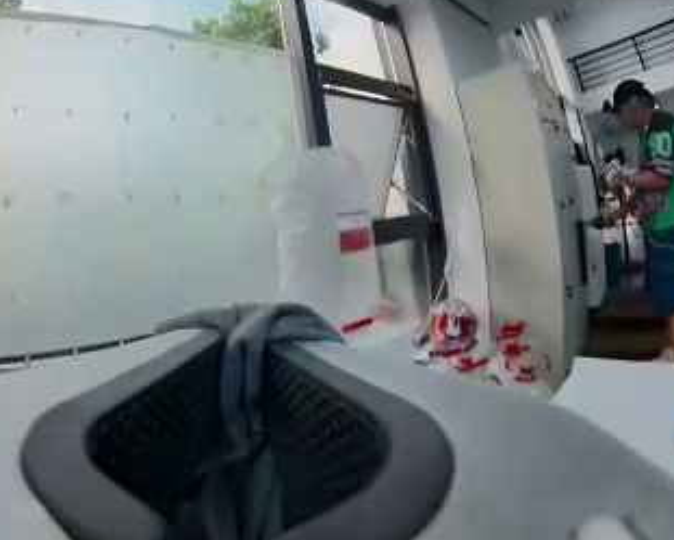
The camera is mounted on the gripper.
what is distance of pixel <167, 200> to the camera
[1] 0.72 meters
[2] 1.05 meters
[3] 0.50 meters
Answer: 2
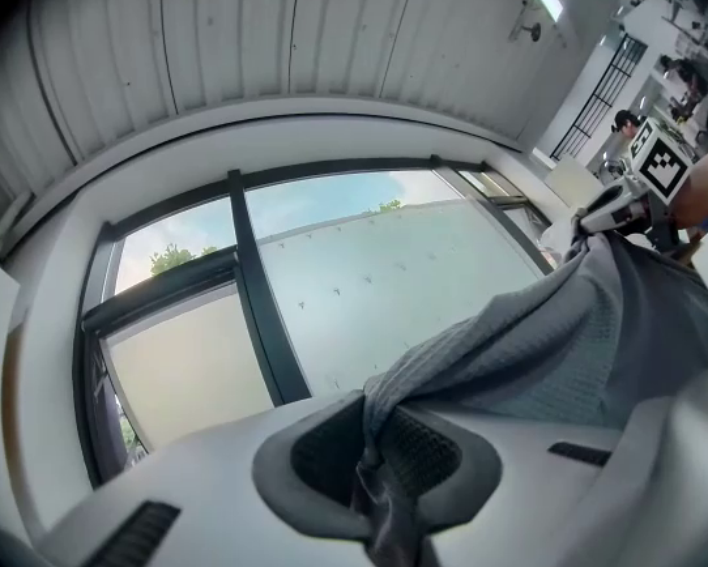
what is distance of pixel <259, 203> to the camera
[1] 1.67 meters
[2] 1.08 meters
[3] 0.45 meters
[4] 0.70 meters
Answer: 2
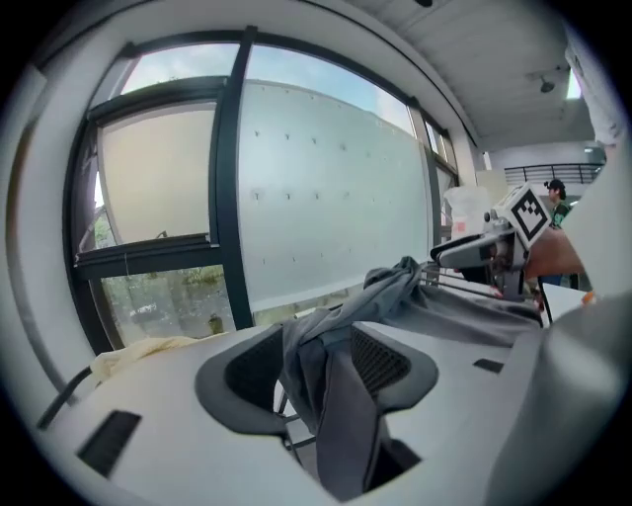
what is distance of pixel <358, 272> to the camera
[1] 3.85 meters
[2] 0.93 meters
[3] 7.86 meters
[4] 1.89 meters
Answer: 2
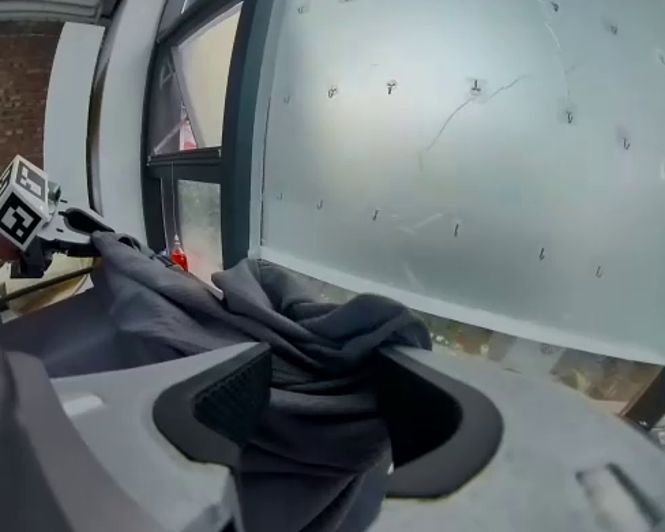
what is distance of pixel <339, 250> to the camera
[1] 1.73 meters
[2] 1.21 meters
[3] 0.84 meters
[4] 0.59 meters
Answer: 4
